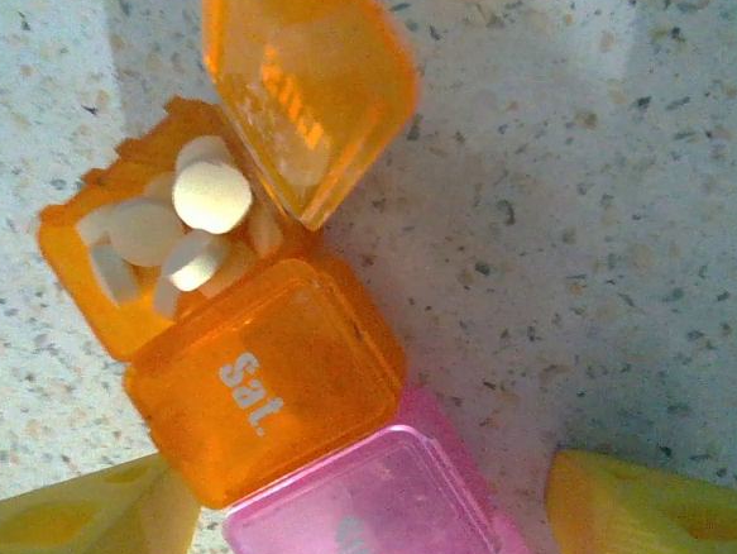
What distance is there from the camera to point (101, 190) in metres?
0.079

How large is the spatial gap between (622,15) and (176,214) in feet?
0.251

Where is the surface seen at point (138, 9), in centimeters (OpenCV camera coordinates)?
(-4.4, -5.1, 9.4)

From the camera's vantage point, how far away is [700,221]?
0.268 feet

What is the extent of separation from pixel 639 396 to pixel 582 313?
0.018m

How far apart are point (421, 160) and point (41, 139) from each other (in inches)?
3.10

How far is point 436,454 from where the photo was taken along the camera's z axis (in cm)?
7.0

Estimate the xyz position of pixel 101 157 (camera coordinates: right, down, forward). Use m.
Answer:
(-0.054, -0.024, 0.100)

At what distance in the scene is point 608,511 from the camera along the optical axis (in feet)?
0.234

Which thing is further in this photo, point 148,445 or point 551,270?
point 148,445

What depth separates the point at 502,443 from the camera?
3.65 inches

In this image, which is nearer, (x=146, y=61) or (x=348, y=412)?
(x=348, y=412)

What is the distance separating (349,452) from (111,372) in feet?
0.210

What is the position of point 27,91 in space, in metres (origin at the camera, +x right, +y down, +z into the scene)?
(-0.070, -0.038, 0.101)

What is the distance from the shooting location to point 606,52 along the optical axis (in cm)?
8.1

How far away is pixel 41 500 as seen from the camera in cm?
7.0

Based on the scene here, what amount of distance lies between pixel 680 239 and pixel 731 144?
1.6 cm

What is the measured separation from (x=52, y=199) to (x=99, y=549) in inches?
2.92

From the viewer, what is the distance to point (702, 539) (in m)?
0.063

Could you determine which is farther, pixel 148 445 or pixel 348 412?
pixel 148 445

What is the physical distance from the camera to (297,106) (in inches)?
2.52
